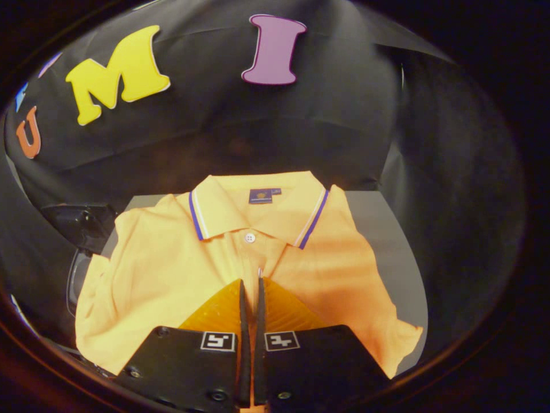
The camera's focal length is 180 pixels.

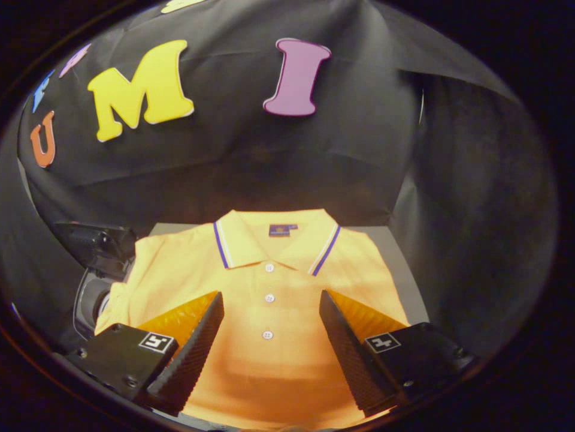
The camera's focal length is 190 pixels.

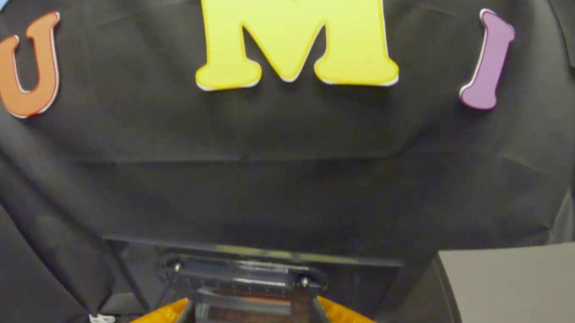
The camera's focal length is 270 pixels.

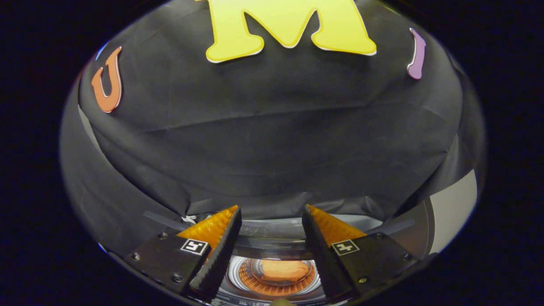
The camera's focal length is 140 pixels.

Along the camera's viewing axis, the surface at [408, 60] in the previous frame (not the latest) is 441 millimetres out.
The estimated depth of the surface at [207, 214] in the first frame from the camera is 172 millimetres.
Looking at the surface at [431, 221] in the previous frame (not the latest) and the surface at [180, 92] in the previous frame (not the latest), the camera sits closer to the surface at [180, 92] in the previous frame (not the latest).
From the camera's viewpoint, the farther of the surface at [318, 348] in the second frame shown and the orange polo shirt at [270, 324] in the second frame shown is the orange polo shirt at [270, 324] in the second frame shown.
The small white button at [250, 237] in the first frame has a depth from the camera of 155 millimetres.
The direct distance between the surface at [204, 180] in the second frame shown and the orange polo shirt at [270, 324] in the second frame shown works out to 548 millimetres.
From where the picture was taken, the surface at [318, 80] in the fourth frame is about 260 millimetres away.
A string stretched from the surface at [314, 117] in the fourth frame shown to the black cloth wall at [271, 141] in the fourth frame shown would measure 139 millimetres.
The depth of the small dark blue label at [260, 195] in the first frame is 195 millimetres.
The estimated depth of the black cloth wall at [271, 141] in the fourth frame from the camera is 395 millimetres.
